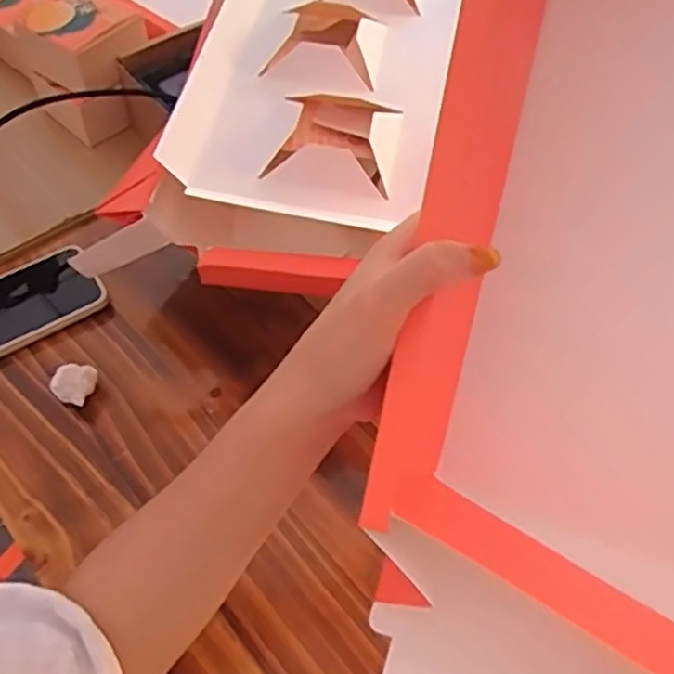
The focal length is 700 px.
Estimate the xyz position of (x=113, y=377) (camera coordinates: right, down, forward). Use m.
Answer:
(-0.186, 0.034, 0.580)

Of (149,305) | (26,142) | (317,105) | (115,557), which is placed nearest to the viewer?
(115,557)

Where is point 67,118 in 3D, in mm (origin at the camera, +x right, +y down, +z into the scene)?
(-255, -206, 658)

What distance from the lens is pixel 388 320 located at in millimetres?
271

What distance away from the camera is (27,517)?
492mm

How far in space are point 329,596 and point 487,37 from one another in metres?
0.360

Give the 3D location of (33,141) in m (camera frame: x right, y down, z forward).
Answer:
(-0.276, -0.178, 0.636)

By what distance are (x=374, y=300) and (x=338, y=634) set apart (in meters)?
0.278

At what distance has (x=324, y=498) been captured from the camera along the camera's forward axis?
0.500 m

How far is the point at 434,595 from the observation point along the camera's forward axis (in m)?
0.301

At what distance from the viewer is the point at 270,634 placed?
1.468 ft

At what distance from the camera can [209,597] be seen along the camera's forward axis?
1.193 feet

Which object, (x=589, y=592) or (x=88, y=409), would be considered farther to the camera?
(x=88, y=409)

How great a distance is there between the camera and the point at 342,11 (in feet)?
1.806

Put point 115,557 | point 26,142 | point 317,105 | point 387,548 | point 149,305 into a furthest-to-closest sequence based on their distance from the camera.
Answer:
point 149,305
point 26,142
point 317,105
point 115,557
point 387,548

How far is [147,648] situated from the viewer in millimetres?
369

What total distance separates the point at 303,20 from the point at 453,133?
1.105 feet

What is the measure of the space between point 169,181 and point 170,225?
3.1 cm

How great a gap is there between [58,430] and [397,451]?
333mm

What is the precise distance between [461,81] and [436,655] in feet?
0.773

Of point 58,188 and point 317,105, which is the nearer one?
point 317,105

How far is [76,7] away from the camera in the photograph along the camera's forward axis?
667 millimetres
